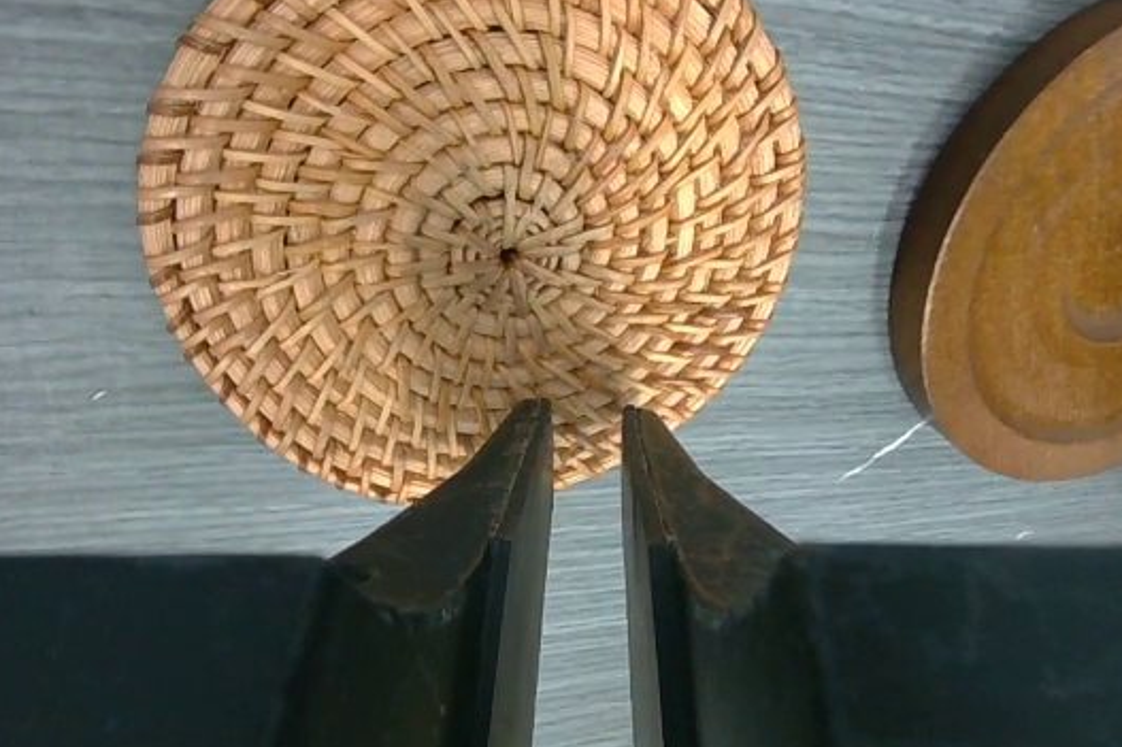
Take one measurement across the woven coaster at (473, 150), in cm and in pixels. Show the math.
Actual span ≈ 10.2 cm
Edges: (139, 219), (801, 149)
Span in pixels = √((801 - 139)² + (219 - 149)²) = 666 px
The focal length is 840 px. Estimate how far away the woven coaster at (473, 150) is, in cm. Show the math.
Distance = focal length · actual span / span in pixels = 840 · 10.2 / 666 = 12.9 cm
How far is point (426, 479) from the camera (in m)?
0.147
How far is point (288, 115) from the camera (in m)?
0.116
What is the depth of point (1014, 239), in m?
0.160
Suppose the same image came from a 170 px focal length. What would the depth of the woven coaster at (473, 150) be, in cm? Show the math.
Distance = focal length · actual span / span in pixels = 170 · 10.2 / 666 = 2.6 cm
